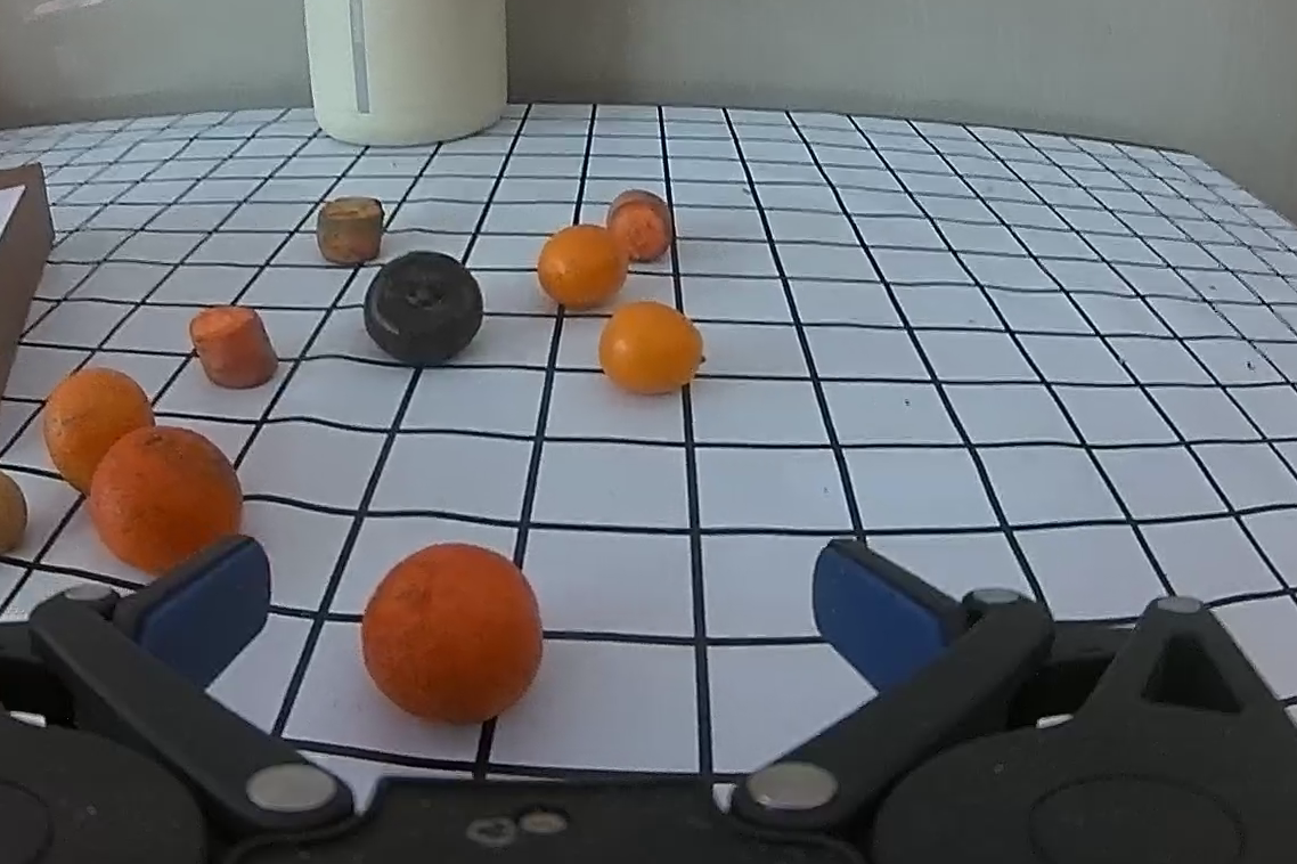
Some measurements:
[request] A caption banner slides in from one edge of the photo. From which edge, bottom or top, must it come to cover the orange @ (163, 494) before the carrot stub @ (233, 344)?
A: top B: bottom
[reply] B
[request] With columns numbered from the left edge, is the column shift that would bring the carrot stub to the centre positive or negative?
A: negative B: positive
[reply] B
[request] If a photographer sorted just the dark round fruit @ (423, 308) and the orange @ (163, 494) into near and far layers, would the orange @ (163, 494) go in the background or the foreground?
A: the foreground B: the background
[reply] A
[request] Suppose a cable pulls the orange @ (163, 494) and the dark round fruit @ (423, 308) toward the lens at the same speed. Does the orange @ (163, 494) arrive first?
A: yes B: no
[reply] A
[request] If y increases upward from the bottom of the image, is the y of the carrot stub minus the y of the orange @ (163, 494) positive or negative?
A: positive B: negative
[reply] A
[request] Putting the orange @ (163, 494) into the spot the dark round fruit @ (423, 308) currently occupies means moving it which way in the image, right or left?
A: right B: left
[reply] A
